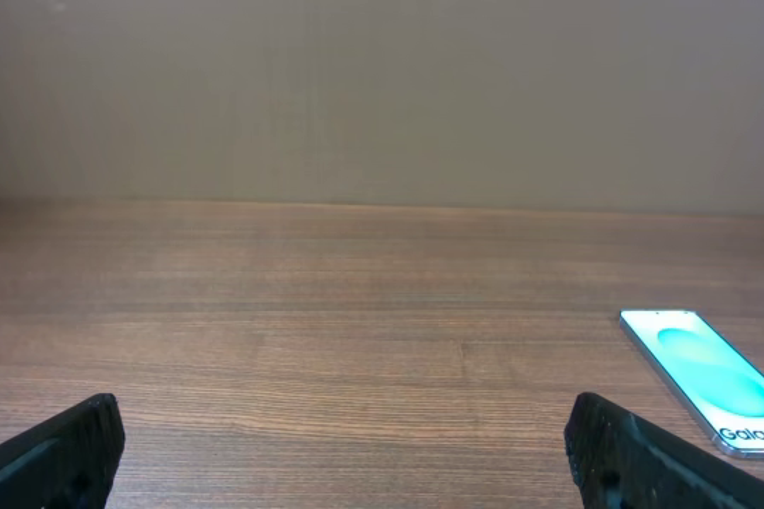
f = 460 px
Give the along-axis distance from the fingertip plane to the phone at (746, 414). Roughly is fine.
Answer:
Approx. 16 cm
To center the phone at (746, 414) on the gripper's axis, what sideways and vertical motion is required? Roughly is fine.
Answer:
Right 27 cm, down 16 cm
